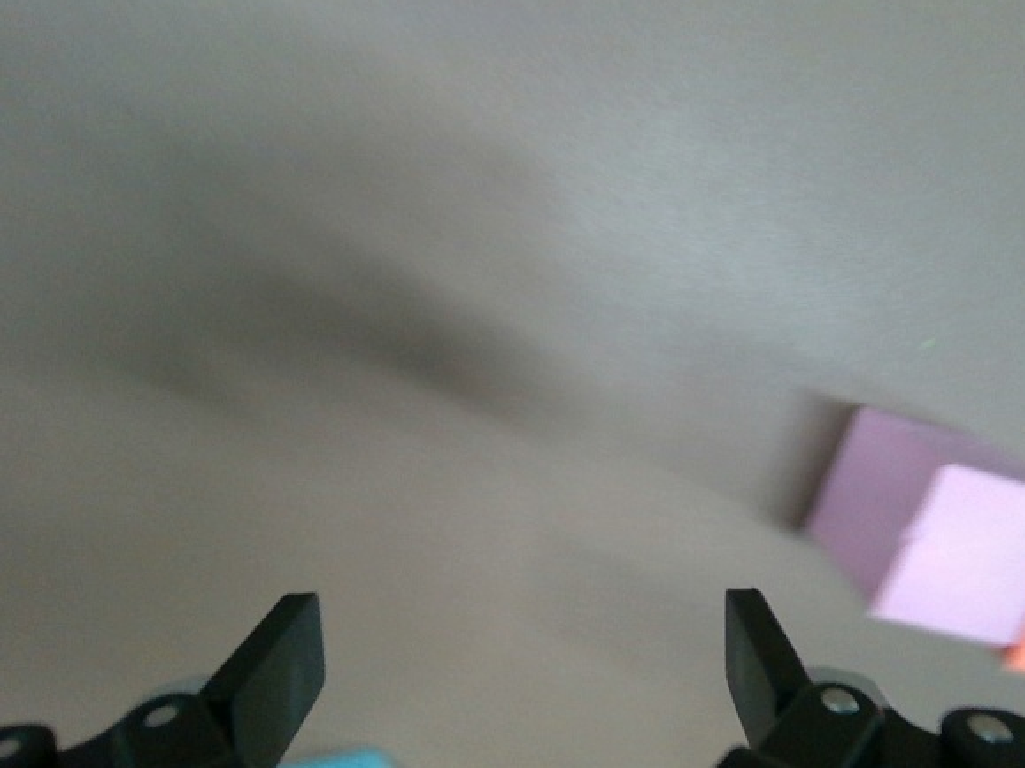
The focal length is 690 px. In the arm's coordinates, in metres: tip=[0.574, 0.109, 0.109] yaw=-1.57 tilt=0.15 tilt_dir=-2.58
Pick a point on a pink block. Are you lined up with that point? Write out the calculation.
Pink block: pixel (949, 533)
Spot straight below the gripper: (518, 431)
Offset right in the image ~ 0.152 m
Offset up in the image ~ -0.025 m
Image right, in the arm's axes = (cos(yaw), sin(yaw)) = (cos(-1.57), sin(-1.57)) = (0.001, -1.000)
Image up, in the arm's axes = (-sin(yaw), cos(yaw)) = (1.000, 0.001)
Move = offset right * image right + offset up * image up = 0.152 * (0.001, -1.000) + (-0.025) * (1.000, 0.001) = (-0.025, -0.152) m
New position = tip + move = (0.574, 0.109) + (-0.025, -0.152) = (0.549, -0.043) m
Length of the move = sqrt((-0.025)**2 + (-0.152)**2) = 0.154 m
Lined up (within 0.02 m)? 0.154 >= 0.02, so no
